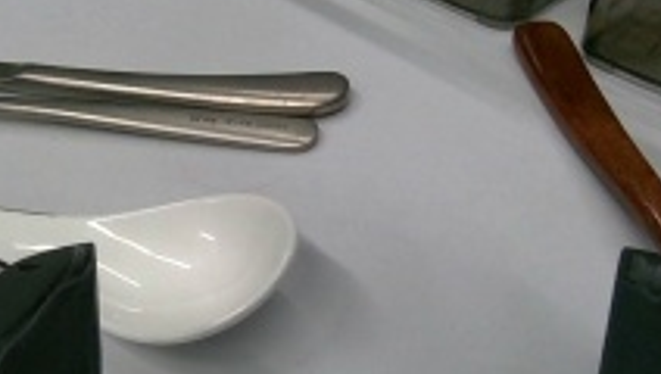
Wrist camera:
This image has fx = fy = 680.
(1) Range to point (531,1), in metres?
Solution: About 0.225 m
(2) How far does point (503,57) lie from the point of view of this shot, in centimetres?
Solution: About 21.7 cm
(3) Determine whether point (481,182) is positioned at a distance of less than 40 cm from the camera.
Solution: Yes
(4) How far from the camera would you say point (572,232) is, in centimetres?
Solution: About 16.6 cm
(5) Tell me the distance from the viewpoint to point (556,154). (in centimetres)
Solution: About 18.6 cm
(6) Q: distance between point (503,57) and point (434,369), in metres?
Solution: About 0.113 m
